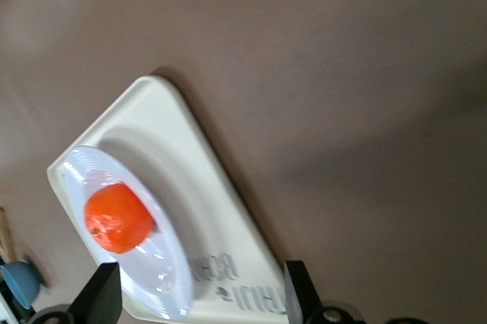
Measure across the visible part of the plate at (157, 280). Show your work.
True span: about 23.2 cm
Edges: (67, 156), (190, 307)
Span in pixels = sqrt((190 - 67)^2 + (307 - 156)^2) = 195 px
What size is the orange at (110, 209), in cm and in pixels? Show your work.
True span: about 7.1 cm
Edges: (97, 191), (135, 245)
Span in pixels = sqrt((135 - 97)^2 + (245 - 191)^2) = 66 px
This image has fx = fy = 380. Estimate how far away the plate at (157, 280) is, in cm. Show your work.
Depth = focal length * true span / span in pixels = 380 * 23.2 / 195 = 45.2 cm
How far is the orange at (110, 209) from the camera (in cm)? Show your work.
Depth = focal length * true span / span in pixels = 380 * 7.1 / 66 = 40.9 cm
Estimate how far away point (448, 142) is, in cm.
19.4
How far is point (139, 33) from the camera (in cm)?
32.2
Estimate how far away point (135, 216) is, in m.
0.390
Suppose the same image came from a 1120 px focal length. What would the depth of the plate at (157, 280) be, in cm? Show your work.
Depth = focal length * true span / span in pixels = 1120 * 23.2 / 195 = 133.3 cm
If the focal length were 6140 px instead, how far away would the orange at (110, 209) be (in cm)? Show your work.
Depth = focal length * true span / span in pixels = 6140 * 7.1 / 66 = 660.5 cm
